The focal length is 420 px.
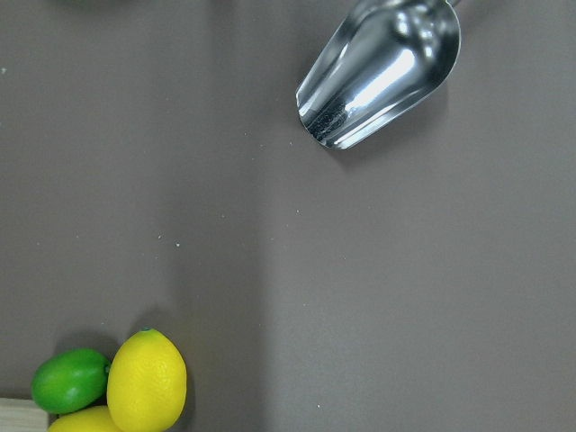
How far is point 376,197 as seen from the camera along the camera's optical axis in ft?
1.239

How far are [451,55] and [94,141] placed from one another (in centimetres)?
33.0

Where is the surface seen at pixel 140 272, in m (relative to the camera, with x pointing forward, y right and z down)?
(0.398, -0.142, 0.055)

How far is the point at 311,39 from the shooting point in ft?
1.255

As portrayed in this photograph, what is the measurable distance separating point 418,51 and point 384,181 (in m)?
0.112

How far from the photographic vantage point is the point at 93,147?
40.2cm

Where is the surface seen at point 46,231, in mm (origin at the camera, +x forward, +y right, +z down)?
(406, -237, 17)

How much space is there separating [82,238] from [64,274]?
0.131 ft

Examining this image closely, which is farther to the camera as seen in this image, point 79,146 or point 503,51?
point 79,146

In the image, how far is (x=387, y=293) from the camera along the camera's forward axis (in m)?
0.378

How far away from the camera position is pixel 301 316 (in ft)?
1.262

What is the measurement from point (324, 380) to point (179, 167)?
240mm

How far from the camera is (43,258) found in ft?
1.335

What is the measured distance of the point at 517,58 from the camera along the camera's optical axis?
1.201 ft

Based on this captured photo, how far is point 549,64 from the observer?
0.364m

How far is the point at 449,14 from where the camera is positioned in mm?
331

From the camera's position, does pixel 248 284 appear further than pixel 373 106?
Yes

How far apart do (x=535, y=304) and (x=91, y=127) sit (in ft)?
1.447

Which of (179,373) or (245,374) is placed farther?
(245,374)

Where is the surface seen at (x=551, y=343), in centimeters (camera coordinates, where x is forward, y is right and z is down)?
(36.5, 23.1, 11.4)

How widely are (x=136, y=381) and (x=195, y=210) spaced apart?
0.155 meters
